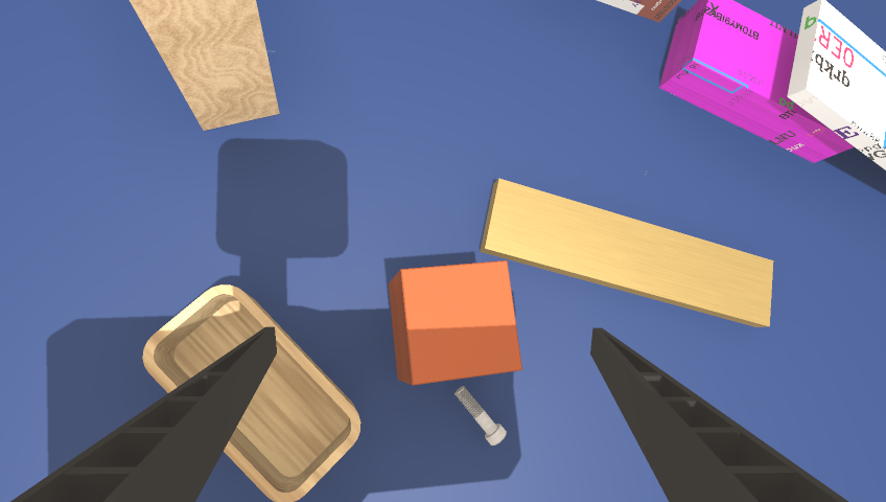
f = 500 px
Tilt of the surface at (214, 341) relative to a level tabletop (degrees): 0°
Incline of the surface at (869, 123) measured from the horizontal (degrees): 10°
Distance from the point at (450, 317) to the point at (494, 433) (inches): 2 inches
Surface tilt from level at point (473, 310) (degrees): 0°
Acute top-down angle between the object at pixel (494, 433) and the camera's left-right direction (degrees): 49°
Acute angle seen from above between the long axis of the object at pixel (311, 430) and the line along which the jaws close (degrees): 45°
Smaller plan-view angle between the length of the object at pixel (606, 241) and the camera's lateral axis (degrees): 13°
